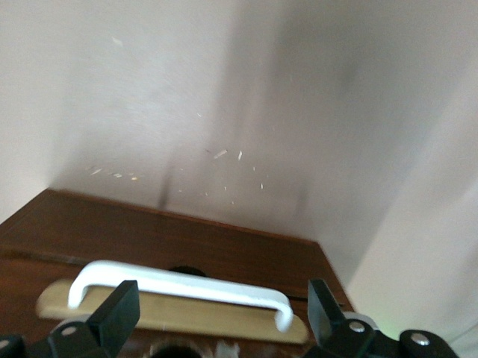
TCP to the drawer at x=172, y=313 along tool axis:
4.4 cm
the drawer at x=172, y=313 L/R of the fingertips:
left
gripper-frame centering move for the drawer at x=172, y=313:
left 4.1 cm, then down 3.9 cm
